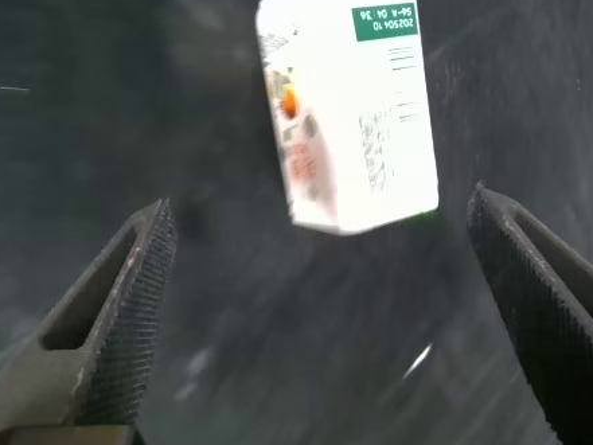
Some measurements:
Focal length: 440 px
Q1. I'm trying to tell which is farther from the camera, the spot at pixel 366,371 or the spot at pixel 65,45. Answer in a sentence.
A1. Of the spot at pixel 366,371 and the spot at pixel 65,45, the camera is farther from the spot at pixel 366,371.

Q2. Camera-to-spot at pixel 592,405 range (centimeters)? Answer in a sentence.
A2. The estimated depth of the spot at pixel 592,405 from the camera is 7.6 cm.

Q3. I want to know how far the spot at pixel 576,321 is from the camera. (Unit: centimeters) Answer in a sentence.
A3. From where the picture was taken, the spot at pixel 576,321 is about 8.1 cm away.

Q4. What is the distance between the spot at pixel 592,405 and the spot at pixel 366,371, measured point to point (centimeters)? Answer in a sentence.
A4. The spot at pixel 592,405 and the spot at pixel 366,371 are 12.8 cm apart.

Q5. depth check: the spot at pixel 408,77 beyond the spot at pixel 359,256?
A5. No

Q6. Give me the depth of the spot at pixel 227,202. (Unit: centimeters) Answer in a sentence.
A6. The spot at pixel 227,202 appears at a camera distance of 15.8 cm.

